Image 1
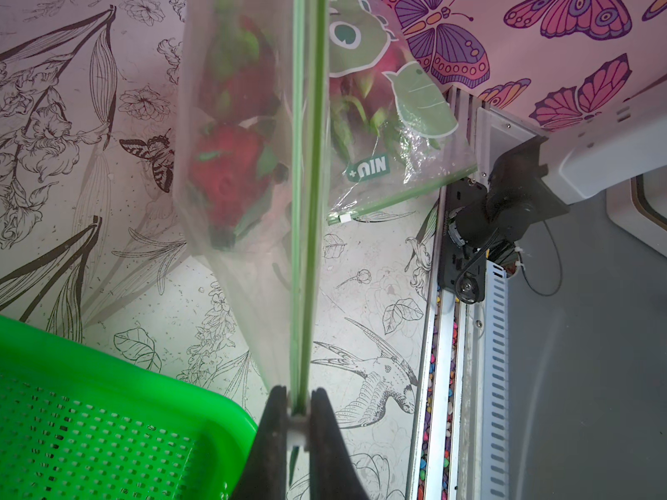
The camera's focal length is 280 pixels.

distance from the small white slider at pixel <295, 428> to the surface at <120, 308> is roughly 294 millimeters
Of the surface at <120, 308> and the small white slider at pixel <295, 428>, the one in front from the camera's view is the small white slider at pixel <295, 428>.
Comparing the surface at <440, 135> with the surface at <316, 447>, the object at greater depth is the surface at <440, 135>.
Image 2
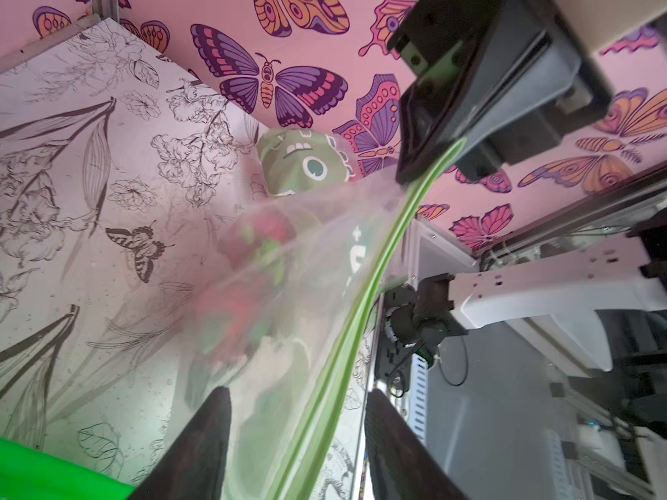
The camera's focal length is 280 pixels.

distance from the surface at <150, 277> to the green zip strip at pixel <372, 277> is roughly 366 millimeters
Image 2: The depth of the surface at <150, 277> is 363 millimeters.
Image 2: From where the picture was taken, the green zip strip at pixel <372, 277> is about 117 millimeters away.
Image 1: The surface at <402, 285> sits 409 millimeters from the camera.
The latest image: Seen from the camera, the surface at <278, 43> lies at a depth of 512 millimeters.
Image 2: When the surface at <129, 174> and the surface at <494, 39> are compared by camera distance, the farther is the surface at <129, 174>.
